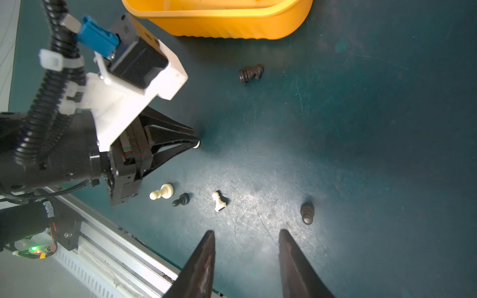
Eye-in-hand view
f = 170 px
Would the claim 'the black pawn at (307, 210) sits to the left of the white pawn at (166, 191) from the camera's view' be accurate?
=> no
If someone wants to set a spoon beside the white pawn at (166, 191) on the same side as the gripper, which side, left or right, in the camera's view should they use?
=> right
